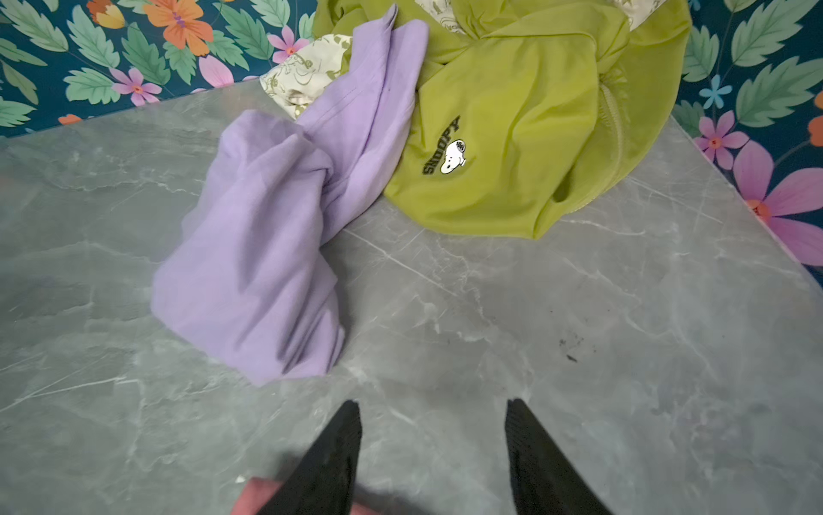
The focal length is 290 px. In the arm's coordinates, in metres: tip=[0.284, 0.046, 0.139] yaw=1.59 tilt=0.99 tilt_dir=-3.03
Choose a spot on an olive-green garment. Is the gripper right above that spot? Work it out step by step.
Olive-green garment: pixel (547, 93)
Spot straight below the gripper: (452, 419)
Gap right in the image: about 0.090 m
Gap up in the image: about 0.210 m
Image right, in the arm's axes = (cos(yaw), sin(yaw)) = (cos(1.59), sin(1.59)) = (-0.019, 1.000)
Image up, in the arm's axes = (-sin(yaw), cos(yaw)) = (-1.000, -0.019)
Move = gap right * image right + gap up * image up = 0.090 * (-0.019, 1.000) + 0.210 * (-1.000, -0.019) = (-0.212, 0.086) m
Target = tip + move = (0.284, 0.046) + (-0.212, 0.086) = (0.072, 0.132) m
Length of the move = sqrt((-0.212)^2 + 0.086^2) = 0.229 m
Lined up (within 0.02 m)? 0.229 >= 0.02, so no
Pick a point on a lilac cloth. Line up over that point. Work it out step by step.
Lilac cloth: pixel (244, 295)
Spot straight below the gripper: (452, 419)
Gap right in the image: about -0.123 m
Gap up in the image: about 0.062 m
Image right, in the arm's axes = (cos(yaw), sin(yaw)) = (cos(1.59), sin(1.59)) = (-0.019, 1.000)
Image up, in the arm's axes = (-sin(yaw), cos(yaw)) = (-1.000, -0.019)
Move = gap right * image right + gap up * image up = -0.123 * (-0.019, 1.000) + 0.062 * (-1.000, -0.019) = (-0.060, -0.124) m
Target = tip + move = (0.284, 0.046) + (-0.060, -0.124) = (0.224, -0.078) m
Length of the move = sqrt((-0.060)^2 + (-0.124)^2) = 0.138 m
Lined up to begin with (within 0.02 m)? 0.138 >= 0.02, so no
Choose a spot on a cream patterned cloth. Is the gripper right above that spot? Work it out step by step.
Cream patterned cloth: pixel (295, 81)
Spot straight below the gripper: (452, 419)
Gap right in the image: about -0.163 m
Gap up in the image: about 0.320 m
Image right, in the arm's axes = (cos(yaw), sin(yaw)) = (cos(1.59), sin(1.59)) = (-0.019, 1.000)
Image up, in the arm's axes = (-sin(yaw), cos(yaw)) = (-1.000, -0.019)
Move = gap right * image right + gap up * image up = -0.163 * (-0.019, 1.000) + 0.320 * (-1.000, -0.019) = (-0.317, -0.169) m
Target = tip + move = (0.284, 0.046) + (-0.317, -0.169) = (-0.033, -0.123) m
Length of the move = sqrt((-0.317)^2 + (-0.169)^2) = 0.359 m
Lined up (within 0.02 m)? 0.359 >= 0.02, so no
